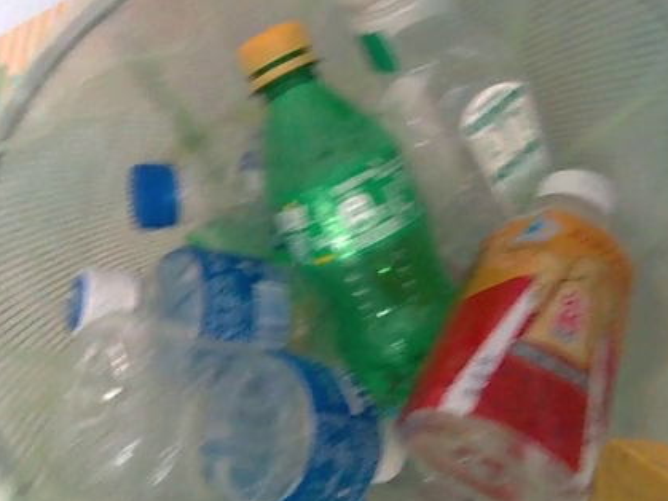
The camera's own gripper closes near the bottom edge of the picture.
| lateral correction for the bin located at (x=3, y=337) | Left. |
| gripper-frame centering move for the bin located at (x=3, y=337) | Left by 3.8 in, down by 2.2 in. |
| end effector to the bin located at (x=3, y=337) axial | 4.6 in. |
